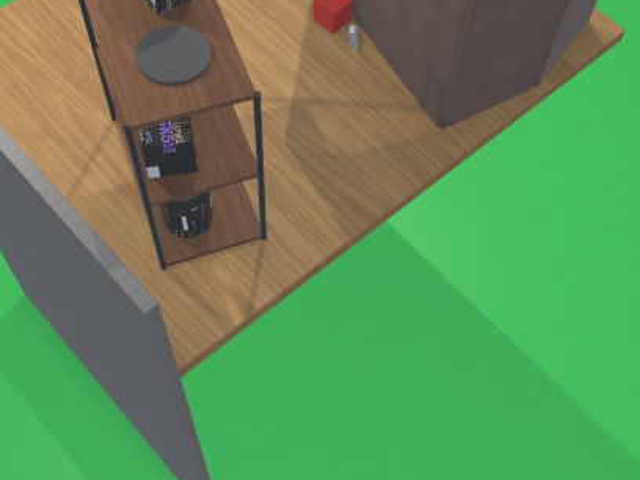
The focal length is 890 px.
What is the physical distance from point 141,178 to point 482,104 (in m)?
0.623

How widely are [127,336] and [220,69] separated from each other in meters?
0.407

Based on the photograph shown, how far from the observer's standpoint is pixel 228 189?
1382mm

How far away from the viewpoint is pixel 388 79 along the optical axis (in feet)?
4.965

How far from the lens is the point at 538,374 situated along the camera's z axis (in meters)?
2.170

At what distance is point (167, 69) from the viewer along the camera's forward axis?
3.497ft

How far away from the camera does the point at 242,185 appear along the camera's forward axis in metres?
1.386

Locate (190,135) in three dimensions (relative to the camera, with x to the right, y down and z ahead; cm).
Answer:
(-16.4, -13.3, 114.1)

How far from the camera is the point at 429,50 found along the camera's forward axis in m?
1.379

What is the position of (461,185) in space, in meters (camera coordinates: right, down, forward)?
(0.393, -0.150, 2.443)

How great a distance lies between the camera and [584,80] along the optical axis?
264.8 cm

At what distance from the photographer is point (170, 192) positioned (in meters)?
1.180

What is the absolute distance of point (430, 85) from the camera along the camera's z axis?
1423mm

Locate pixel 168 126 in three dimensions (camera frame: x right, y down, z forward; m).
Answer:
(-0.193, -0.145, 1.147)
